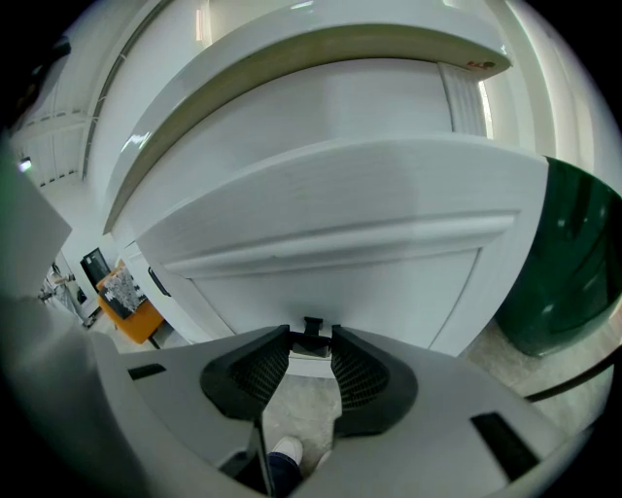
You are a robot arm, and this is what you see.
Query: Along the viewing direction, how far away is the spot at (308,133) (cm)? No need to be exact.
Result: The spot at (308,133) has a depth from the camera of 11 centimetres.
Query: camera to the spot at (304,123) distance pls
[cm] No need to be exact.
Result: The spot at (304,123) has a depth from the camera of 10 centimetres.
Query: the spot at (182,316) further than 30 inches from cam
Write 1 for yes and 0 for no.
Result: 0
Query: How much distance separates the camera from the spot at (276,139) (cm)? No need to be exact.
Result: The distance from the camera to the spot at (276,139) is 12 centimetres.
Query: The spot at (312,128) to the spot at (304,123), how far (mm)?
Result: The vector from the spot at (312,128) to the spot at (304,123) has a length of 9 millimetres.
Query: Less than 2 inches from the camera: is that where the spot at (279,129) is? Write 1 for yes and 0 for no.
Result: 0
